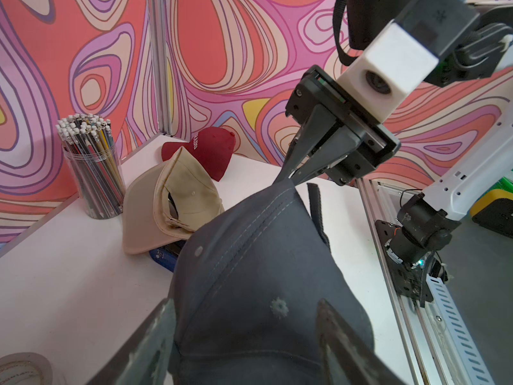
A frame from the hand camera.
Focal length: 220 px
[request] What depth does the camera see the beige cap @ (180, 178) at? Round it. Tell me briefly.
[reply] Roughly 19 in from the viewpoint.
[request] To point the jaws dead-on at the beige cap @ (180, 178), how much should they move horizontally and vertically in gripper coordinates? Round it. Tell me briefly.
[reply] Shift 5 in left and 4 in down.
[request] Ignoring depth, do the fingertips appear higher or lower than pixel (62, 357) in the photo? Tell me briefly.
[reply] The fingertips are higher in the photo.
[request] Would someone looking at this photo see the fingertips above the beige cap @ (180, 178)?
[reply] No.
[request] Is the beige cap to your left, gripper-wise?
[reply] yes
